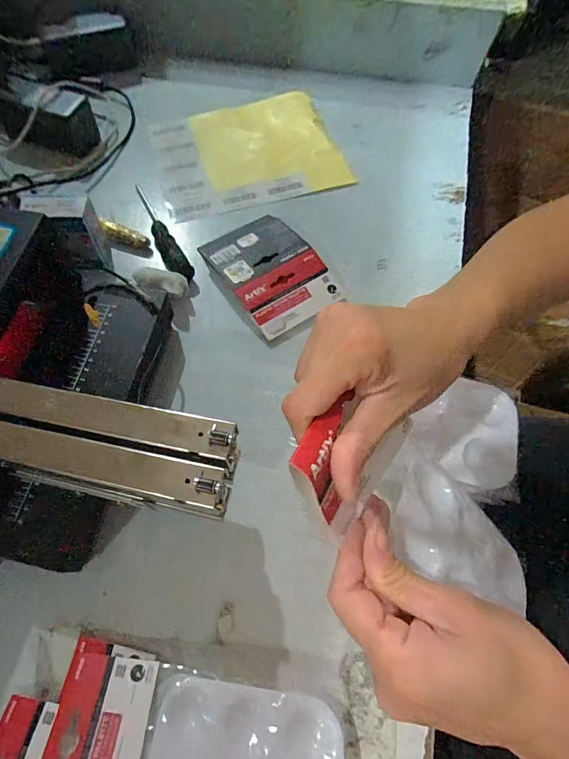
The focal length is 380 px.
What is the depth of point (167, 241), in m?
0.440
